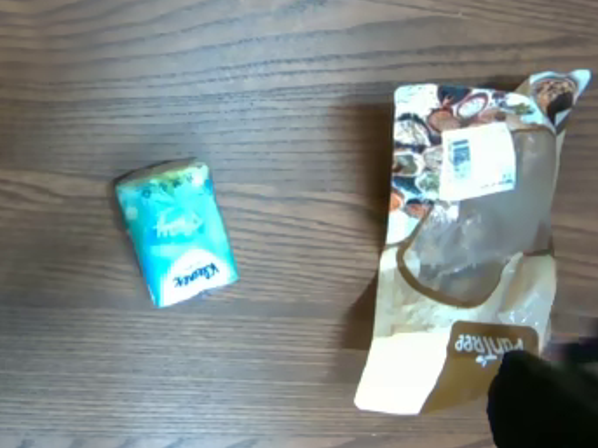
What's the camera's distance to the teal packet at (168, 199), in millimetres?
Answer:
Roughly 310mm
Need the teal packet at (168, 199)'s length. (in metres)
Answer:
Roughly 0.075m
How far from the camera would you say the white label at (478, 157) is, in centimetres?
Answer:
Roughly 32.6cm
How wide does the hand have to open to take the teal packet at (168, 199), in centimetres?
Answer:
Roughly 4.9cm
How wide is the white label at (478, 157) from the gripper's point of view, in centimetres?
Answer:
Roughly 4.4cm
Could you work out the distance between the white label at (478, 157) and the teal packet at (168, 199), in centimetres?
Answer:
Roughly 18.0cm
